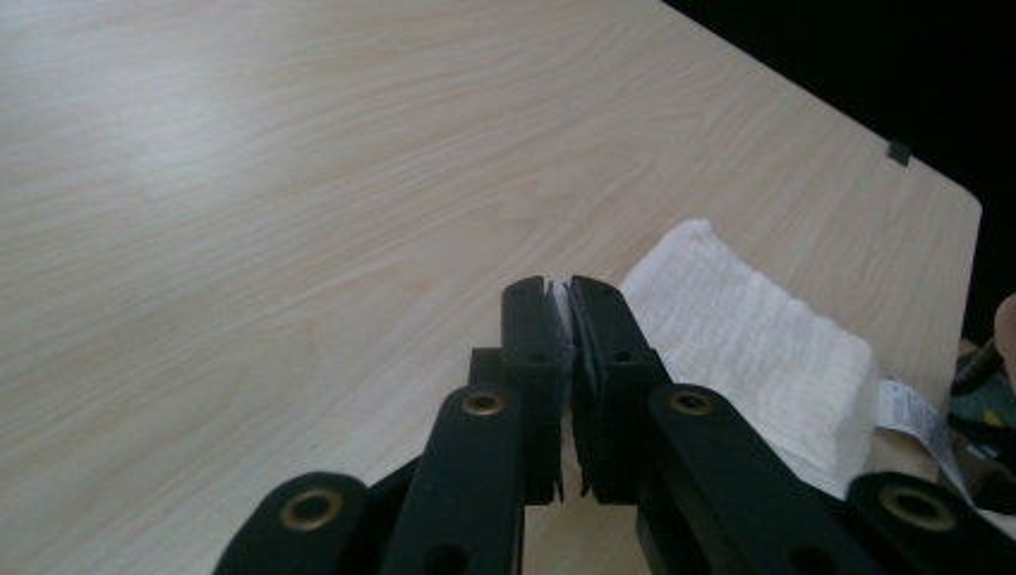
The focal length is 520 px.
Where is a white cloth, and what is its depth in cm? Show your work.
Position in the image: (744, 348)
Edges: (641, 261), (871, 438)
Span in pixels = √((871 - 641)² + (438 - 261)²) = 290 px
Real span ≈ 14.7 cm
Depth = focal length · real span / span in pixels = 520 · 14.7 / 290 = 26.4 cm
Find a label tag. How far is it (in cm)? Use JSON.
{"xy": [914, 413], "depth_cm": 28.2}
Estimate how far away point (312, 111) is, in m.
0.299
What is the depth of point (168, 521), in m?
0.160
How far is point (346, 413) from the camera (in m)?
0.197
